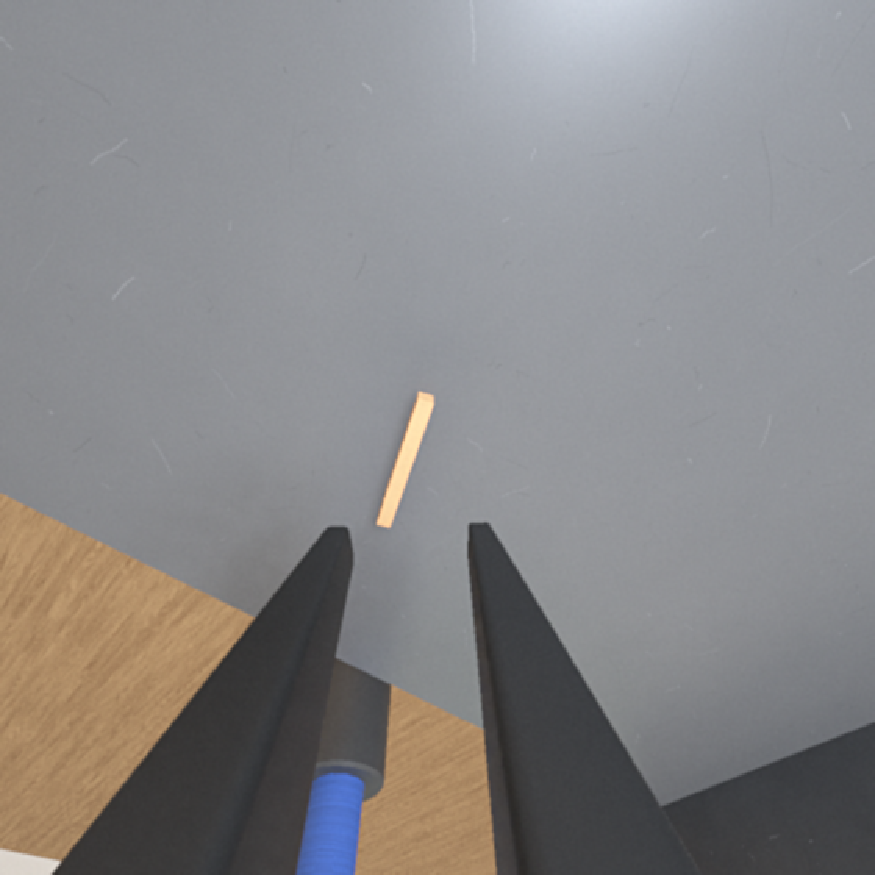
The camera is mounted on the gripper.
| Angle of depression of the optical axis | 63 deg |
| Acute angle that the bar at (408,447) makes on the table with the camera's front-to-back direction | 22 deg |
